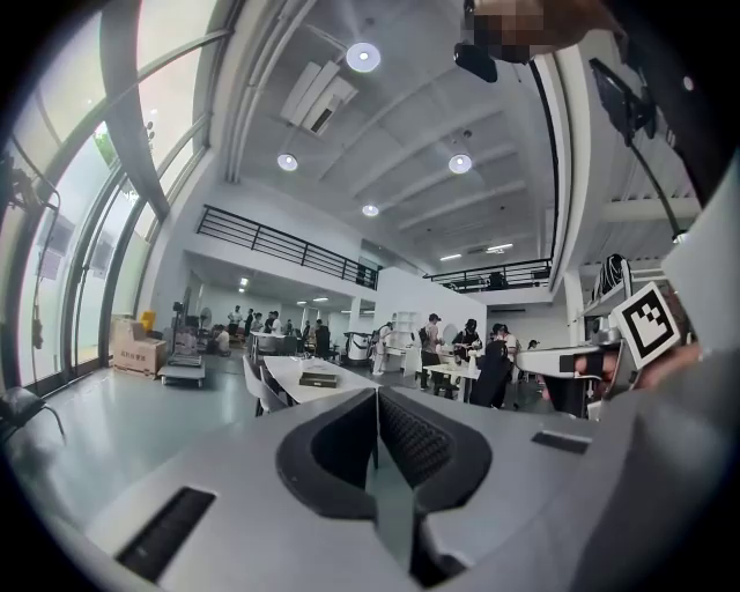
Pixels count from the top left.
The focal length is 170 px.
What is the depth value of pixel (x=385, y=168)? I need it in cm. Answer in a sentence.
I'd say 479 centimeters.
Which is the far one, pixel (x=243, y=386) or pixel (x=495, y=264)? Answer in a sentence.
I'd go with pixel (x=495, y=264).
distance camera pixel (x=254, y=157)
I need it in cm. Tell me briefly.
Maybe 383 centimeters.
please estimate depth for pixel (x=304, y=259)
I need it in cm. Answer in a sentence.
It's about 514 centimeters away.
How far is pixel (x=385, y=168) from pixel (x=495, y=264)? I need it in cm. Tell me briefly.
roughly 701 centimeters
